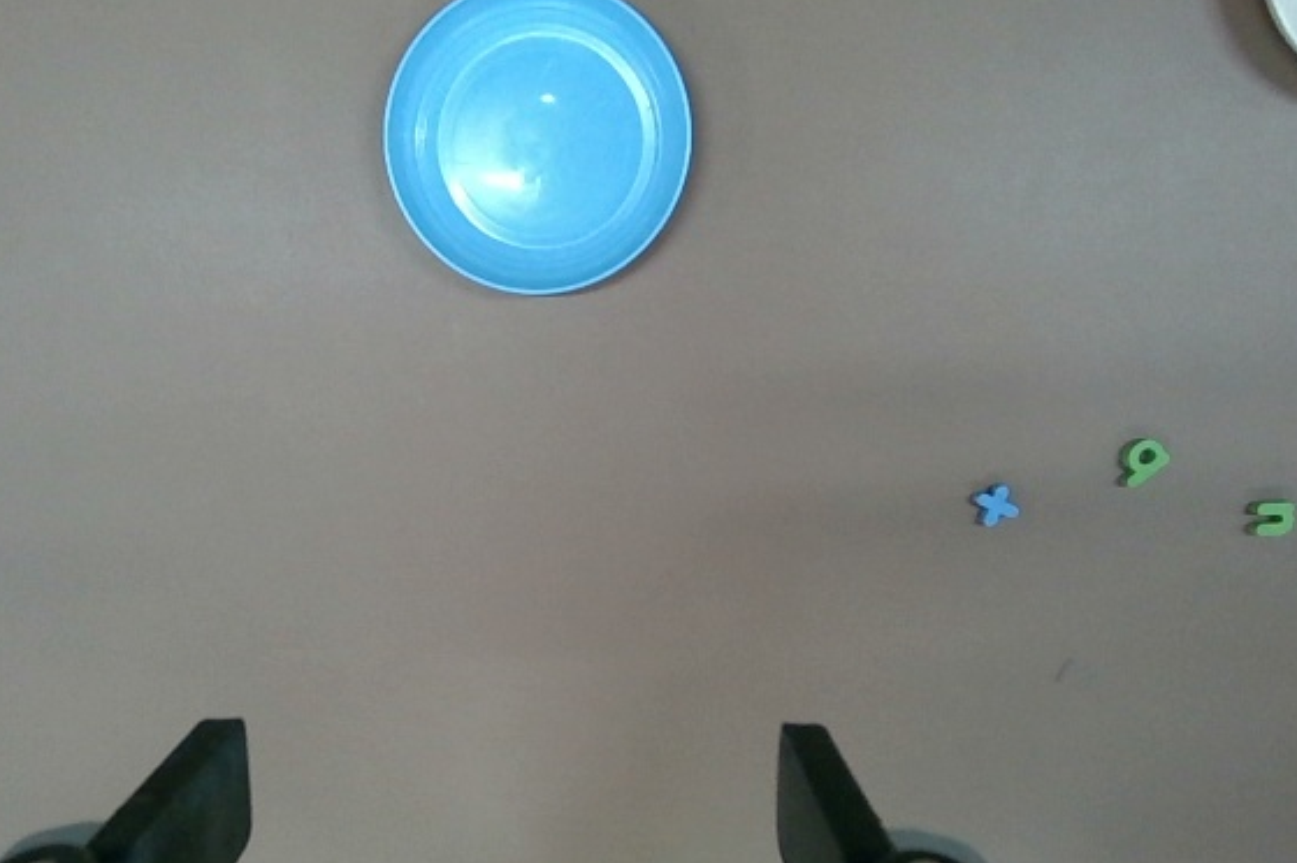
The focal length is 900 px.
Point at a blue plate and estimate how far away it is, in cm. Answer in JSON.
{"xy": [539, 110], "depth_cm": 59.6}
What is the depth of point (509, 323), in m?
0.624
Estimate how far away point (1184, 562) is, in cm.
62.7
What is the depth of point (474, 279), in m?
0.597
